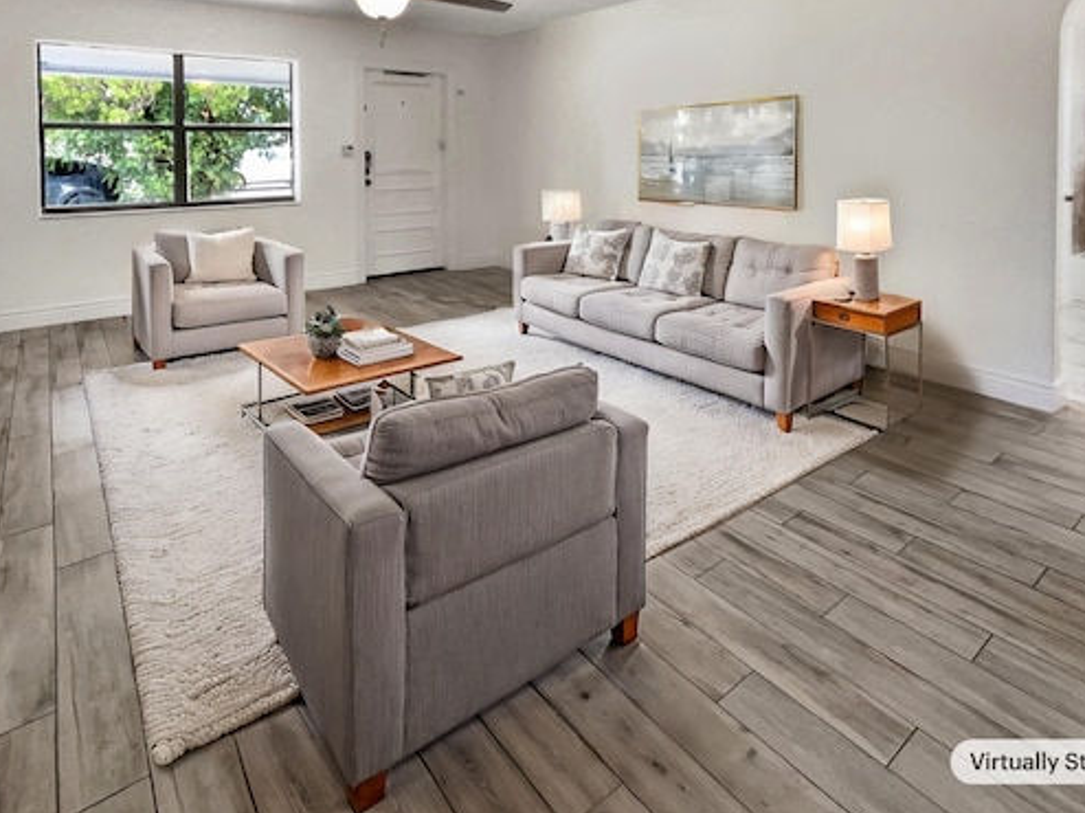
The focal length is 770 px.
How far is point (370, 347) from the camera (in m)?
3.74
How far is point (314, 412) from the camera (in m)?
3.81
